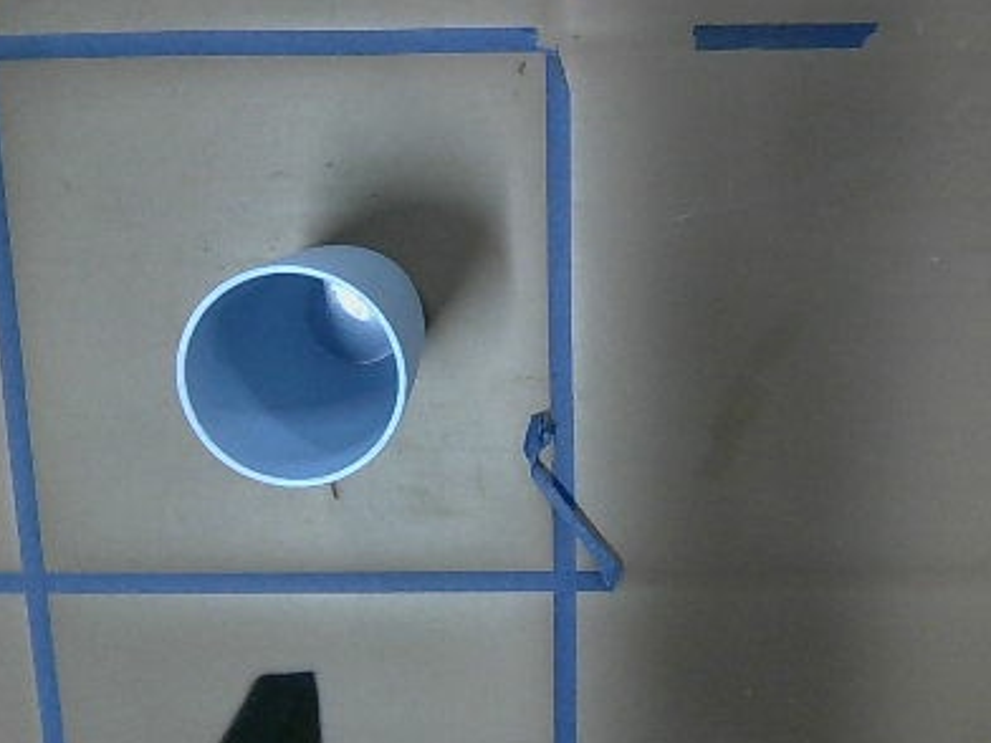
Which direction, left or right, aligns the end effector with the cup at (297, 357)?
left

How much does the wrist need to advance for the fingertips to be even with the cup at (297, 357)? No need to be exact.
around 322 millimetres

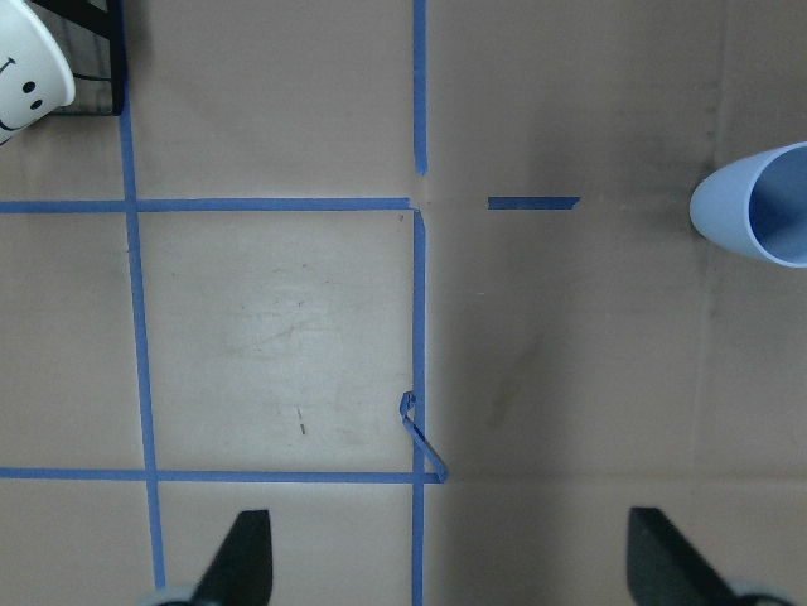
Which direction, left or right, aligns the end effector with the cup at (769, 227)?
right

How much does the wrist need to advance for the fingertips to be even with the cup at (769, 227)? No need to be exact.
around 294 millimetres

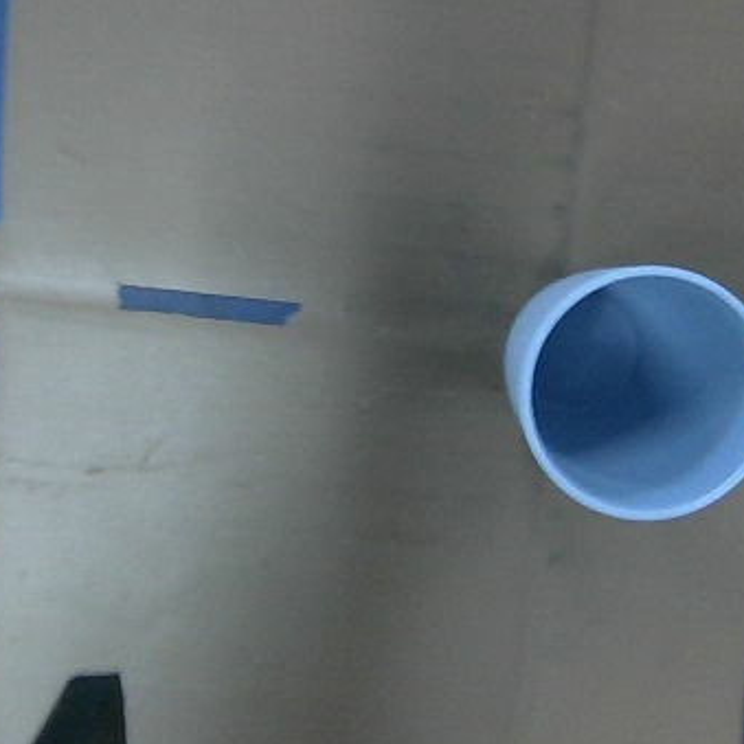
Which direction, left or right, aligns the end effector with the cup?
right

How much does the wrist need to advance for the fingertips to be even with the cup? No need to be exact.
around 248 millimetres

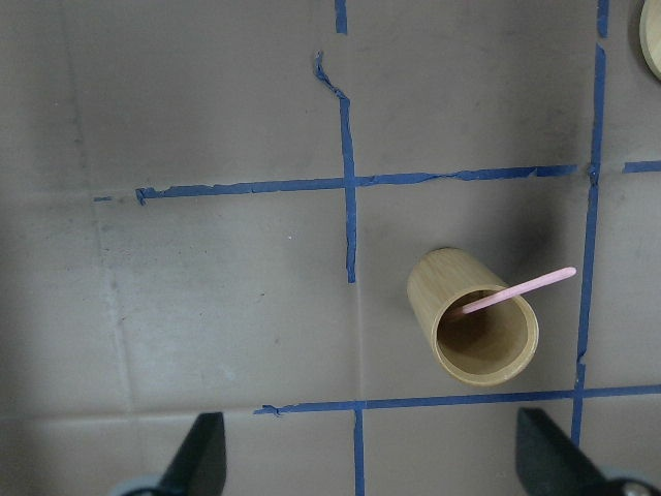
Which direction, left or right, aligns the end effector with the cup?
right

How much does the wrist need to advance for the fingertips to be even with the cup? No need to be exact.
around 258 millimetres

